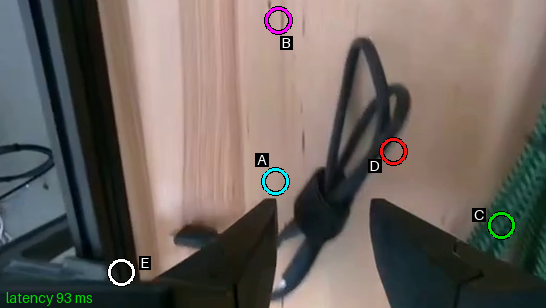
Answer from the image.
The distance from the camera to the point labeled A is 0.13 m.
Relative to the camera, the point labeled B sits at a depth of 0.12 m.
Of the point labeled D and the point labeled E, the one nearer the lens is the point labeled D.
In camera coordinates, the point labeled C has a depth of 0.10 m.
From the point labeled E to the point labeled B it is 0.14 m.
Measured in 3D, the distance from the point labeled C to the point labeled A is 0.08 m.
